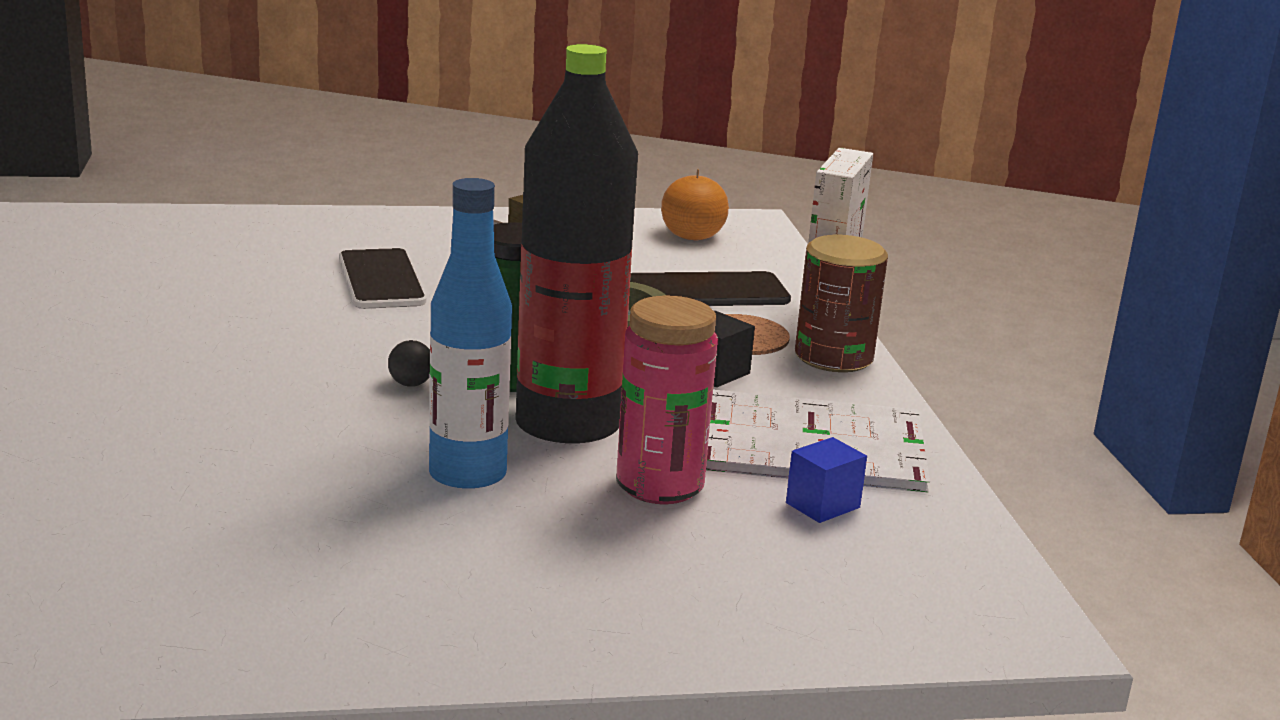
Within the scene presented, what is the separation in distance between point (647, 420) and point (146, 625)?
1.232 feet

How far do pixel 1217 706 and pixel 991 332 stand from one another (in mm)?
1381

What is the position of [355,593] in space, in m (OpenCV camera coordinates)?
(-0.190, 0.156, 1.032)

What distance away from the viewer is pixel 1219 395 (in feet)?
8.726

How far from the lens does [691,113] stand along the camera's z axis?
15.505 feet

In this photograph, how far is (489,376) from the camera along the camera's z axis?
114.0 centimetres

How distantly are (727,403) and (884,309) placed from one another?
2.320 m

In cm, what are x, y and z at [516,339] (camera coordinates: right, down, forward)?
(-10.4, -1.7, 130.7)

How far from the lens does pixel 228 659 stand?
0.956 metres

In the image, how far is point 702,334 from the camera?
1.118m

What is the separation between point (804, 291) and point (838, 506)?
0.298 metres

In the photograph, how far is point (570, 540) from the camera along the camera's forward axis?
3.649ft

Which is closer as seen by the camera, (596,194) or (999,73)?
(596,194)

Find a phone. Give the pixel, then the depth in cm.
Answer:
(719, 287), 157.1 cm

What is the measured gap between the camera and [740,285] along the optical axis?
158.0 centimetres

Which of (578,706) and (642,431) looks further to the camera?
(642,431)

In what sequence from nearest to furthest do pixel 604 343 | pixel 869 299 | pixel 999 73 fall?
1. pixel 604 343
2. pixel 869 299
3. pixel 999 73

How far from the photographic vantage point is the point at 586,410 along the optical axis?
1242mm
